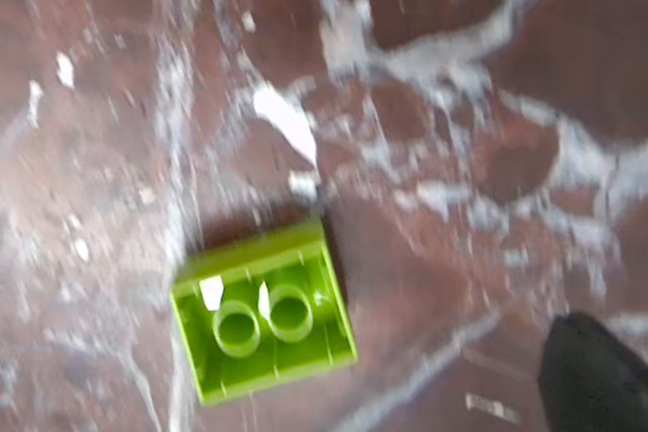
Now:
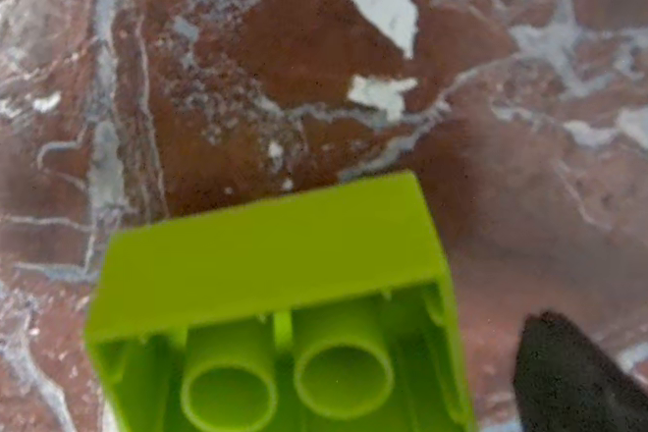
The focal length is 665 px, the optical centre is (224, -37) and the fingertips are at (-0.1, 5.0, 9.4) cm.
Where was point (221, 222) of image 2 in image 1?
[231, 250]
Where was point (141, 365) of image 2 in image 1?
[196, 314]
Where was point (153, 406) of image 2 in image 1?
[202, 339]
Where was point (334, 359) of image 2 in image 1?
[284, 304]
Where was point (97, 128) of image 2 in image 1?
[171, 209]
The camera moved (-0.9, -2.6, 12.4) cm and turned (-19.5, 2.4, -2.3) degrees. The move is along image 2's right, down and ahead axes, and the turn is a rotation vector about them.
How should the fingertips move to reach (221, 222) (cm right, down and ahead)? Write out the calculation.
Match in image 1: (231, 250)
Lens distortion: small
Corrected for the turn = (231, 250) rotated by (19.5, -2.4, 2.3) degrees = (197, 7)
Disparity in y = 7 - 222 = -215 px
Pixels from centre = 7 - (-37) = 44 px
Depth = (focal length · move down - pixels from centre · move ahead) / disparity = (665 · (-2.6) - 44 · 12.4) / (-215) = (-1729 - 545.6) / (-215) = -2274.6 / (-215) = 10.6 cm
Right of the camera ≈ 0.0 cm
Down from the camera ≈ 3.9 cm
Offset = (right, down, depth) - fingertips = (0.0, 3.9, 10.6) - (-0.1, 5.0, 9.4) = (0.1, -1.1, 1.2) cm
Would the fingertips close on that exact spot? no
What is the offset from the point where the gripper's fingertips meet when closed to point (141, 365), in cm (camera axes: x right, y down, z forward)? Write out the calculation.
Match in image 1: (196, 314)
Lens distortion: small
Corrected for the turn = (196, 314) rotated by (19.5, -2.4, 2.3) degrees = (164, 59)
Disparity in y = 59 - 365 = -306 px
Pixels from centre = 59 - (-37) = 96 px
Depth = (focal length · move down - pixels from centre · move ahead) / disparity = (665 · (-2.6) - 96 · 12.4) / (-306) = (-1729 - 1190.4) / (-306) = -2919.4 / (-306) = 9.5 cm
Right of the camera ≈ -1.2 cm
Down from the camera ≈ 5.4 cm
Offset = (right, down, depth) - fingertips = (-1.2, 5.4, 9.5) - (-0.1, 5.0, 9.4) = (-1.1, 0.4, 0.1) cm
Would the fingertips close on that exact spot? yes
